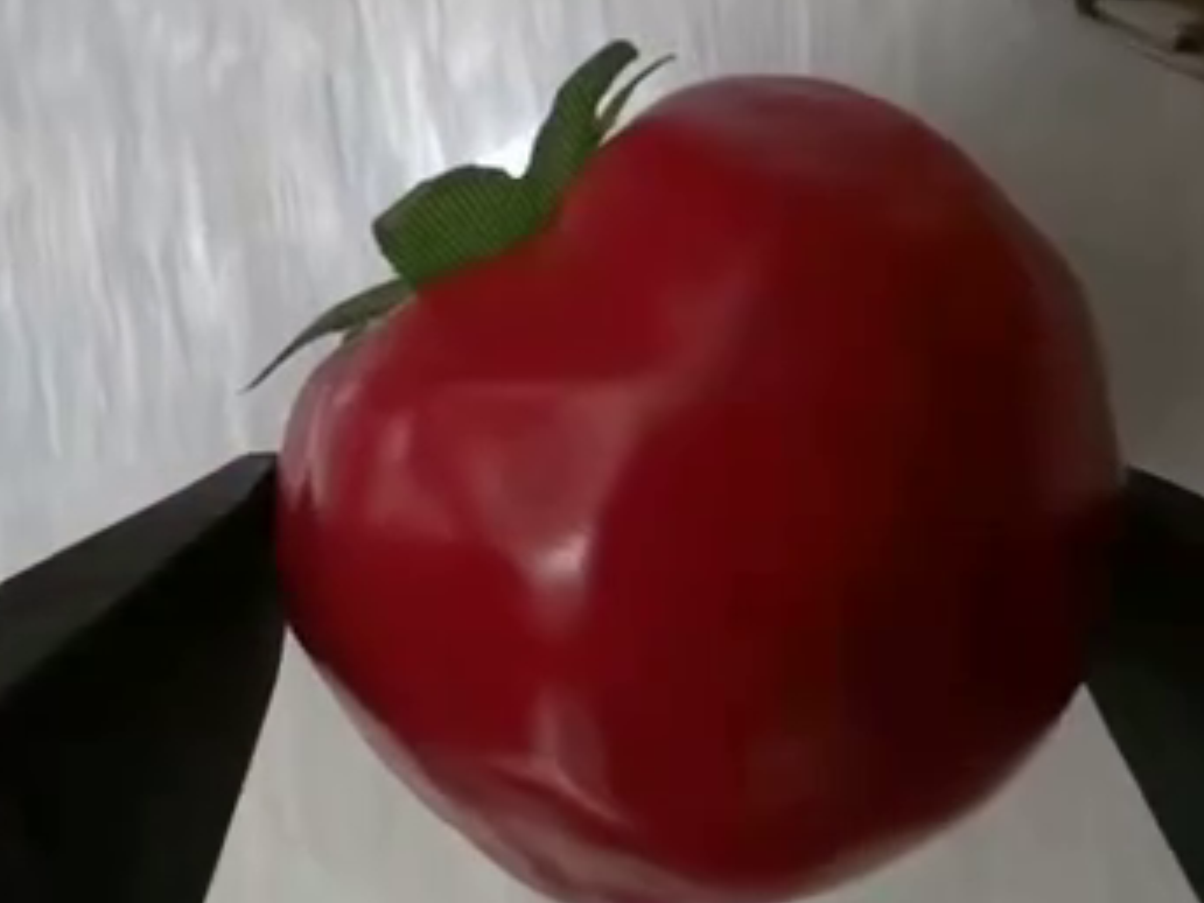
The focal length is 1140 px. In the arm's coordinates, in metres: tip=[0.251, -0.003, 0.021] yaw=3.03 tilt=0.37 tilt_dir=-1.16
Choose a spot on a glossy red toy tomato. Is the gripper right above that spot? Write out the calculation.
Glossy red toy tomato: pixel (705, 488)
Going straight down, the gripper lands at: (672, 512)
Offset right in the image ~ 0.006 m
Offset up in the image ~ 0.009 m
Image right, in the arm's axes = (cos(yaw), sin(yaw)) = (cos(3.03), sin(3.03)) = (-0.994, 0.111)
Image up, in the arm's axes = (-sin(yaw), cos(yaw)) = (-0.111, -0.994)
Move = offset right * image right + offset up * image up = 0.006 * (-0.994, 0.111) + 0.009 * (-0.111, -0.994) = (-0.007, -0.008) m
Target = tip + move = (0.251, -0.003) + (-0.007, -0.008) = (0.244, -0.011) m
Distance to move = sqrt((-0.007)**2 + (-0.008)**2) = 0.011 m
Lined up (within 0.02 m)? 0.011 < 0.02, so yes
